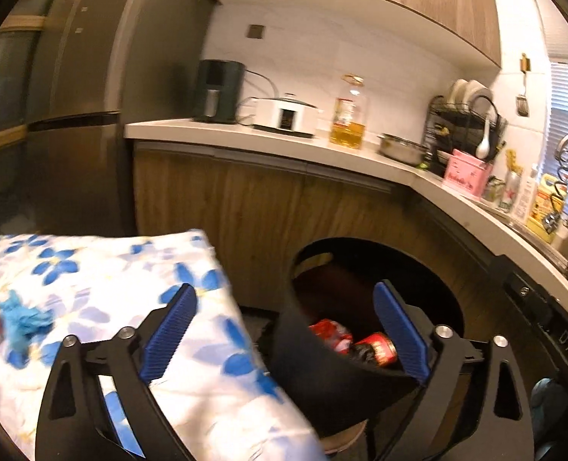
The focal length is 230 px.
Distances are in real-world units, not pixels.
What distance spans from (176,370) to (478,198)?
873 mm

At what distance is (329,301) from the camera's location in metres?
0.36

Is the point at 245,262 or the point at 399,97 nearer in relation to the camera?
the point at 245,262

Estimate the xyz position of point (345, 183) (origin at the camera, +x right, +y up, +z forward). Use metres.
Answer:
(0.190, 0.144, 0.696)

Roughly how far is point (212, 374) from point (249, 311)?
2.756 feet

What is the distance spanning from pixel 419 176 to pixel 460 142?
556 mm

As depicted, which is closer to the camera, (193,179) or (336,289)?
(336,289)

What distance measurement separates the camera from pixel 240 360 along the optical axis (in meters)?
0.21

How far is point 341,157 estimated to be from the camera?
64.1 cm

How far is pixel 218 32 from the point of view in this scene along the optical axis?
2.872 feet

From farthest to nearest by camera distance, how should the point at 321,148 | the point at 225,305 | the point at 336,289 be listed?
the point at 321,148, the point at 336,289, the point at 225,305

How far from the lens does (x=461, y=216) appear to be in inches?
15.67

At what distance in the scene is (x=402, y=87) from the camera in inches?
38.42

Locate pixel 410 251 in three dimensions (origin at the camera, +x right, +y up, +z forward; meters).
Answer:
(0.387, -0.067, 0.638)

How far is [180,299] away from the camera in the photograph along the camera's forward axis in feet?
0.30

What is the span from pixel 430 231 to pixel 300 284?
1.485 ft

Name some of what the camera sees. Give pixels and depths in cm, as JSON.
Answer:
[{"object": "flowered tablecloth", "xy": [144, 284], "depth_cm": 26.8}]

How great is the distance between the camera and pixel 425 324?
0.07 meters
